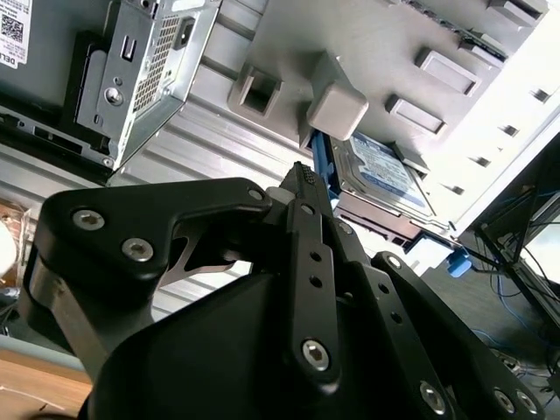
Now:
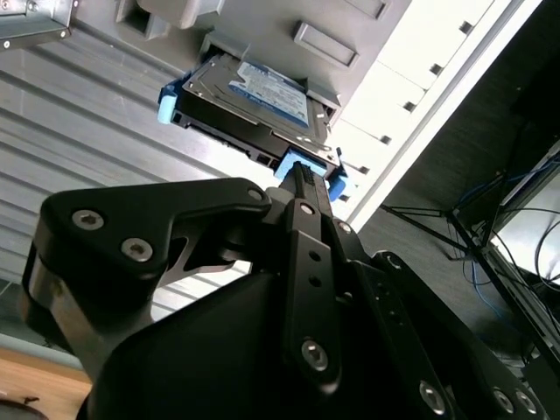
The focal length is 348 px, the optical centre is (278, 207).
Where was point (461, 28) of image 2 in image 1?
[536, 95]
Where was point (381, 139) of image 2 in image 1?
[453, 189]
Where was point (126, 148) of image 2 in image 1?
hidden
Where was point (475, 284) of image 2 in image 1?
[500, 295]
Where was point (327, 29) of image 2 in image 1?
[419, 102]
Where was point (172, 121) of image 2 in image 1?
hidden
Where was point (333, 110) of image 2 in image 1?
[424, 174]
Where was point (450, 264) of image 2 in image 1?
[476, 276]
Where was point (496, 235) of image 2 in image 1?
[524, 249]
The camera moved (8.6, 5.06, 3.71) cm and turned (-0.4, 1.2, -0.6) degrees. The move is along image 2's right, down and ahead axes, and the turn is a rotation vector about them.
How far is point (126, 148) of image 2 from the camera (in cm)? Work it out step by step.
Same point in image 1: hidden, so can't triangulate
Depth by eye: about 36.8 cm
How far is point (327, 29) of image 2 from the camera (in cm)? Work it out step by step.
Same point in image 1: (419, 102)
Lens distortion: small
With the camera's turn undone = (419, 102) rotated by (0.4, -1.2, 0.6) degrees = (412, 102)
Shift in x = 412 - 327 = 85 px
Pixels from centre = 412 - 278 = 134 px
Depth = (focal length * move right - pixels from centre * move ahead) / shift = (348 * 8.6 - 134 * 3.71) / 85 = (2992.8 - 497.14) / 85 = 2495.66 / 85 = 29.4 cm
